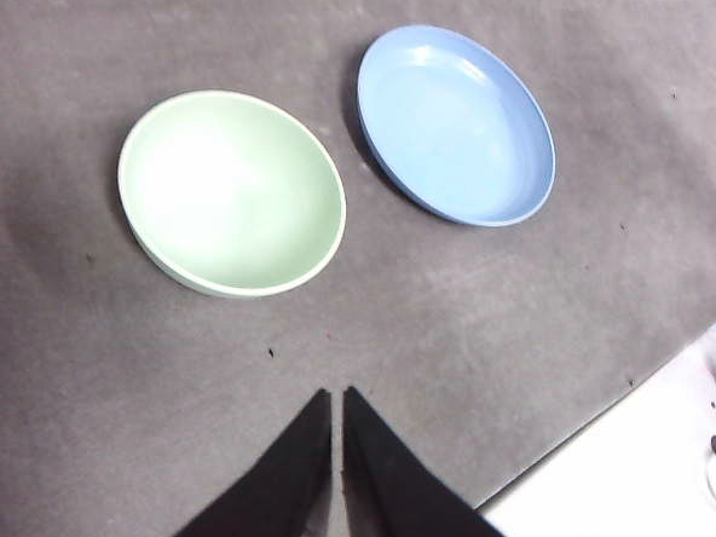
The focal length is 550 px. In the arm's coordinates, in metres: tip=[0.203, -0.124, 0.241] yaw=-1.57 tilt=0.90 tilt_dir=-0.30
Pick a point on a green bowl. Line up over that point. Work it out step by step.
Green bowl: at (234, 191)
Going straight down, the gripper lands at: (200, 501)
Offset right in the picture ≈ -0.003 m
Offset up in the picture ≈ 0.194 m
Picture right, in the arm's axes = (cos(yaw), sin(yaw)) = (cos(-1.57), sin(-1.57)) = (0.001, -1.000)
Picture up, in the arm's axes = (-sin(yaw), cos(yaw)) = (1.000, 0.001)
Move = offset right × picture right + offset up × picture up = -0.003 × (0.001, -1.000) + 0.194 × (1.000, 0.001) = (0.194, 0.003) m
Target = tip + move = (0.203, -0.124) + (0.194, 0.003) = (0.397, -0.121) m
Distance to move = √(0.194² + 0.003²) = 0.194 m
Lined up already (within 0.02 m)? 0.194 ≥ 0.02, so no
